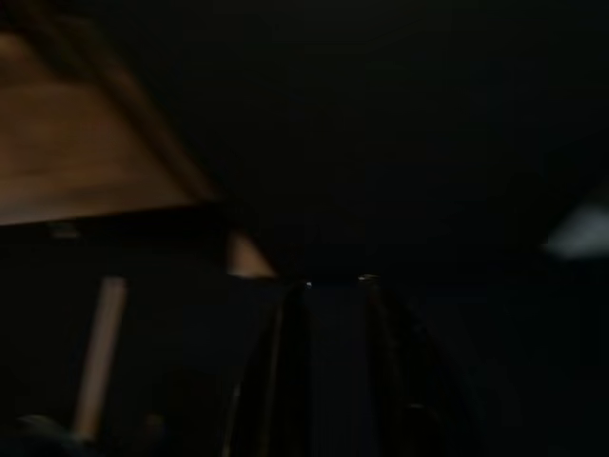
**Please report the distance between the lens and pixel column 154, row 268.**
971 mm

**Estimate the distance from the camera to pixel column 21, row 367.**
890 mm

**In this picture, how far from the camera is pixel column 114, row 427?**
831 mm

